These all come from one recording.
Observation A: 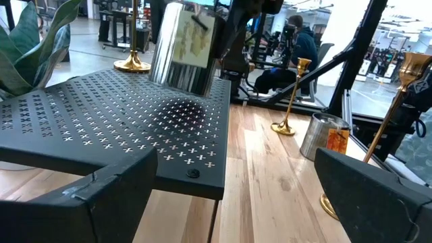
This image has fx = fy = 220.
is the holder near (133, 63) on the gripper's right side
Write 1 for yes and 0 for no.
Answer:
0
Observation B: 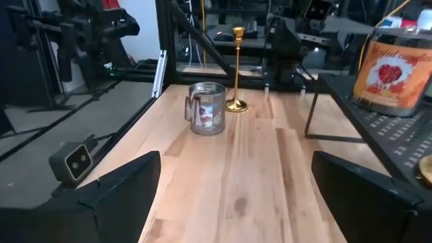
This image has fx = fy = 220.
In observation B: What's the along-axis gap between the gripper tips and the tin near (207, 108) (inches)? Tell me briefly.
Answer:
12.4 inches forward.
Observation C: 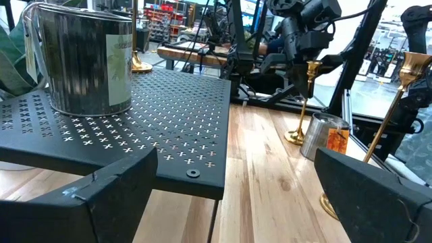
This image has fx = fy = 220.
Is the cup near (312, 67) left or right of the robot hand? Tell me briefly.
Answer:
right
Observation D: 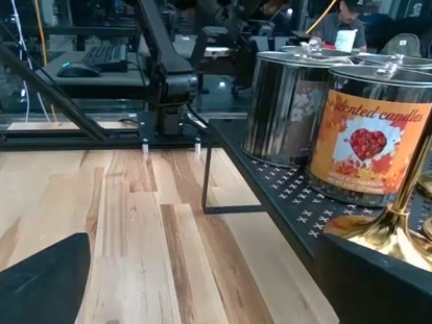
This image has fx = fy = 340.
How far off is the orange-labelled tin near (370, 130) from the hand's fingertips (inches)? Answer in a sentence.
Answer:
I estimate 7.1 inches.
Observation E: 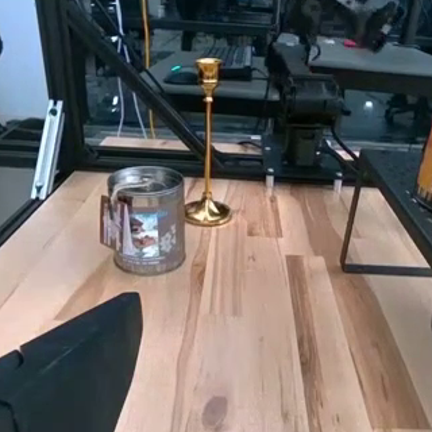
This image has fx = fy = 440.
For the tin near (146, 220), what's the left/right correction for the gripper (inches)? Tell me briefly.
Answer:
Looks like 4.5 inches left.
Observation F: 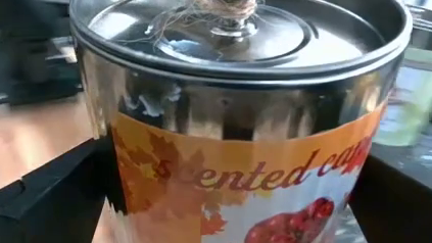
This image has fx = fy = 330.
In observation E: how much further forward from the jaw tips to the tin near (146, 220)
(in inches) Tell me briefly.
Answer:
Something like 11.9 inches.
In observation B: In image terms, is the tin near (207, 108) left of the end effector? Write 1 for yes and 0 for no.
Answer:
1
